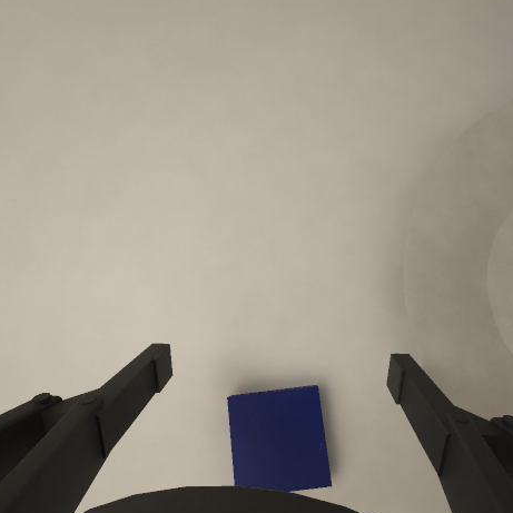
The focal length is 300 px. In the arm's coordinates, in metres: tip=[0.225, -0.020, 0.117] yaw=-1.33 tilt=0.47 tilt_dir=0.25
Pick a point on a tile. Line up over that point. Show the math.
Tile: at (278, 440)
Where the gripper would land: (281, 362)
Offset right in the picture ~ 0.000 m
Offset up in the picture ~ -0.041 m
Picture right, in the arm's axes = (cos(yaw), sin(yaw)) = (cos(-1.33), sin(-1.33)) = (0.238, -0.971)
Picture up, in the arm's axes = (-sin(yaw), cos(yaw)) = (0.971, 0.238)
Move = offset right * picture right + offset up * picture up = 0.000 * (0.238, -0.971) + (-0.041) * (0.971, 0.238) = (-0.040, -0.010) m
Target = tip + move = (0.225, -0.020) + (-0.040, -0.010) = (0.185, -0.030) m
Distance to move = sqrt((-0.040)**2 + (-0.010)**2) = 0.041 m
Already lined up (within 0.02 m)? 0.041 >= 0.02, so no
